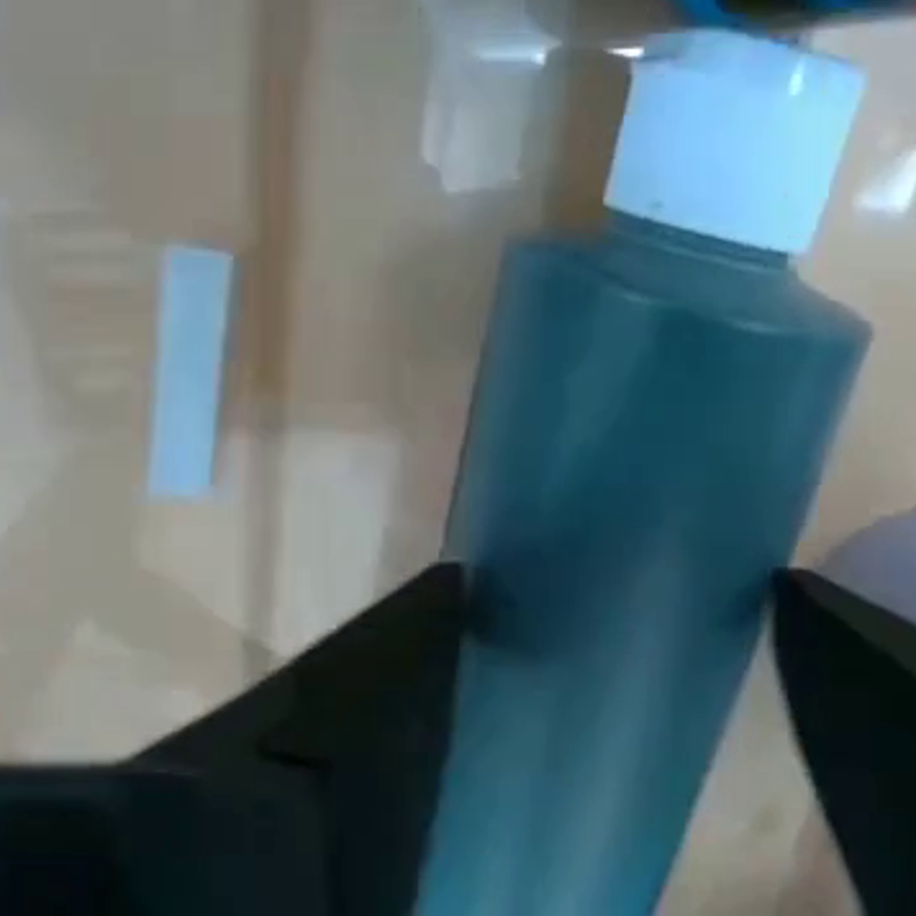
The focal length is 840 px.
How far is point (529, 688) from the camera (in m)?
0.099
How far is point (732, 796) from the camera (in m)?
0.199
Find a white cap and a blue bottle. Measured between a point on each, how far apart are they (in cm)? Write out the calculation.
White cap: pixel (742, 103), depth ≈ 8.9 cm
Blue bottle: pixel (670, 365), depth ≈ 8.6 cm
Offset in the image plane ≈ 2.9 cm
Depth offset = 8.9 - 8.6 = 0.3 cm
Total distance = sqrt(offset in the image plane^2 + depth offset^2) = sqrt(2.9^2 + 0.3^2) = 2.9 cm
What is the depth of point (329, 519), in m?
0.145
